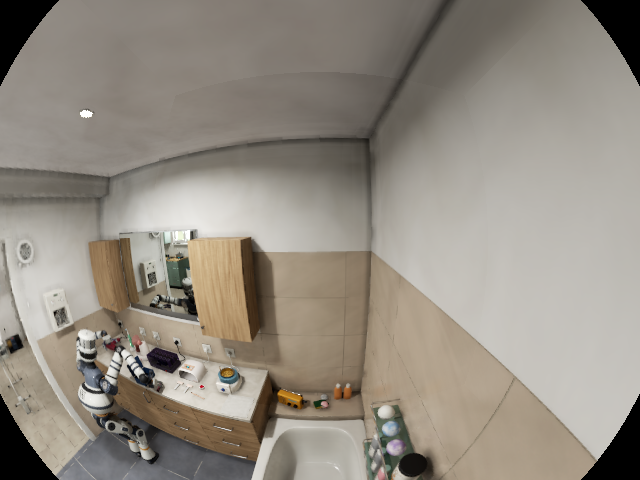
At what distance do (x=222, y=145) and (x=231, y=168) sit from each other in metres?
0.18

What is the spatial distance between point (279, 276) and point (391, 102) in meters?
1.16

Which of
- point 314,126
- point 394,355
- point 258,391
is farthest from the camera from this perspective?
point 258,391

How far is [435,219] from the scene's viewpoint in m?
0.49

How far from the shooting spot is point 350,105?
2.659 feet

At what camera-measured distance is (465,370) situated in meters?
0.30

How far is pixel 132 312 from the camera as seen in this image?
4.771 ft

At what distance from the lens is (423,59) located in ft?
1.29

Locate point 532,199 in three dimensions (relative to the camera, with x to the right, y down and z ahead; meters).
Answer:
(0.287, -0.055, 0.182)

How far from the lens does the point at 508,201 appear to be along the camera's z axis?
0.23 m

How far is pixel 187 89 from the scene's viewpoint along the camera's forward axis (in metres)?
0.54

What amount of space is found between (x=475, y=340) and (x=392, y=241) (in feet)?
2.00

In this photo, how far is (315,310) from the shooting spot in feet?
4.50

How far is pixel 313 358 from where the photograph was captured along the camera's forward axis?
1.42 metres

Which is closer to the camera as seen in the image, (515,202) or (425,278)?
(515,202)

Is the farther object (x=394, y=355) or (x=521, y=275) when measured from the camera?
(x=394, y=355)

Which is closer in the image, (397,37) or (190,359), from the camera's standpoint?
(397,37)

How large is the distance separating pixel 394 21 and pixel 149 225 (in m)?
1.93

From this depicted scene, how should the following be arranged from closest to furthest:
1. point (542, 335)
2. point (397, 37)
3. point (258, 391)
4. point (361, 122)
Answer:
1. point (542, 335)
2. point (397, 37)
3. point (361, 122)
4. point (258, 391)

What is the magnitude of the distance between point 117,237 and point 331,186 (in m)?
2.00

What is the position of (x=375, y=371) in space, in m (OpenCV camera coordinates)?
(0.322, 0.762, 1.050)

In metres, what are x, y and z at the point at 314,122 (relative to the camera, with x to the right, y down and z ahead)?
(-0.029, -0.614, 1.003)

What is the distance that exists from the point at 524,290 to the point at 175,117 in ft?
4.18
